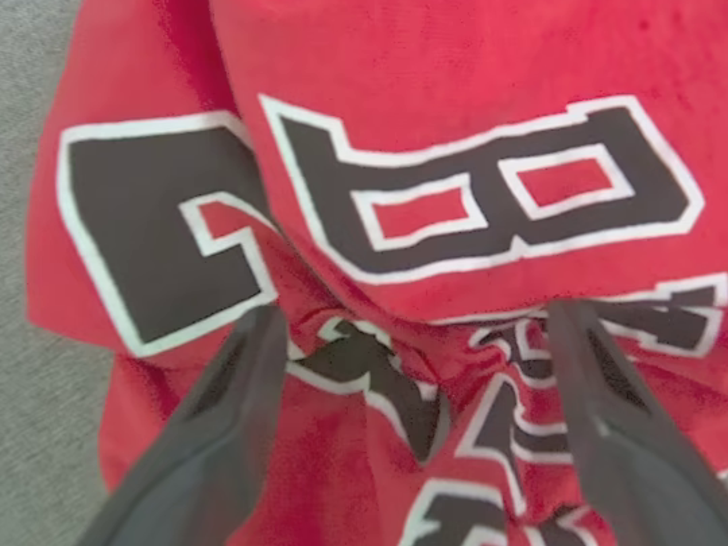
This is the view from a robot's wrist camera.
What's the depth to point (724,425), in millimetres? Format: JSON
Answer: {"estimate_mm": 130}
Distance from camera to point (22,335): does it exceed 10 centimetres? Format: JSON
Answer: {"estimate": true}
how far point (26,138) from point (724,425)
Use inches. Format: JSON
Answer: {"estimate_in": 7.4}
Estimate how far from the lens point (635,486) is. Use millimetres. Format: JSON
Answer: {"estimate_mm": 72}
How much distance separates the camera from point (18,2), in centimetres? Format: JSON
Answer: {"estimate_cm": 19.2}
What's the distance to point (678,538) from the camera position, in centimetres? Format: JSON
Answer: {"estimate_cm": 6.6}
